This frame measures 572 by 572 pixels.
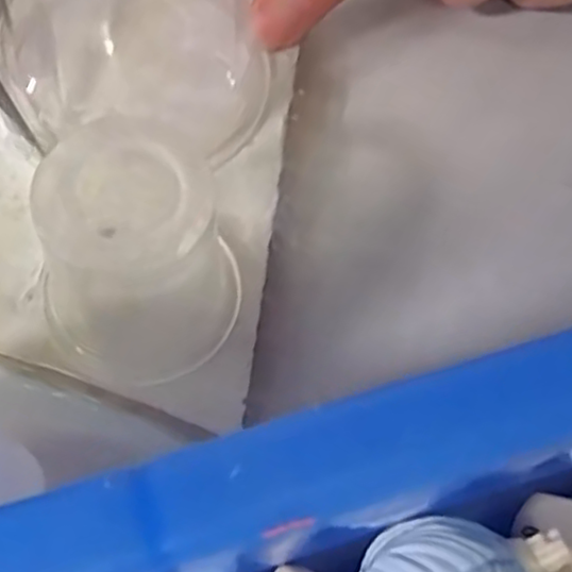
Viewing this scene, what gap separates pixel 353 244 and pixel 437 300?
0.070ft

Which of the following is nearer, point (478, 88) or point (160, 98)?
point (160, 98)

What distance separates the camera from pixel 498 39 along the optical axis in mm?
189

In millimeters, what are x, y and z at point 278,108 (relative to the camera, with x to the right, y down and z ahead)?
(-2, -38, 161)

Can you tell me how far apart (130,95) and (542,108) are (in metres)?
0.10

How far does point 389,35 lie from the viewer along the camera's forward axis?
0.612 ft

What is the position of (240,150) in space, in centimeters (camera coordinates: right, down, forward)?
(-1.0, -2.9, 15.5)

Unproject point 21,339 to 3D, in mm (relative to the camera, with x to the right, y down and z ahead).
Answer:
(-51, 10, 132)

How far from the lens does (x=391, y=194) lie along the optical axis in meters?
0.17

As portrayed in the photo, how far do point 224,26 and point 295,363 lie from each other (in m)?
0.08

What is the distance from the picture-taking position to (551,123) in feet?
0.60

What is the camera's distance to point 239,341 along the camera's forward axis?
136 mm

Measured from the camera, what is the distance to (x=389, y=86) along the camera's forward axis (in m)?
0.18

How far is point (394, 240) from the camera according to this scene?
0.524 feet

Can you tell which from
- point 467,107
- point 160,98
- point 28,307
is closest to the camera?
point 28,307

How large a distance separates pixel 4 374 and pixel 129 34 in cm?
8.2

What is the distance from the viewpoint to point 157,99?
0.520ft

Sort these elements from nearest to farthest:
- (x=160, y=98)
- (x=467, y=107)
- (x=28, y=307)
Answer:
1. (x=28, y=307)
2. (x=160, y=98)
3. (x=467, y=107)

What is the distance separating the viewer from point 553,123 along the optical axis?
0.18 meters

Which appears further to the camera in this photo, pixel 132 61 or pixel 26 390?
pixel 132 61

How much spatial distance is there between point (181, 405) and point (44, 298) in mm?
35

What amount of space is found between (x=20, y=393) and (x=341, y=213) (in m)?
0.08

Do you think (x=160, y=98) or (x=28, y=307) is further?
(x=160, y=98)
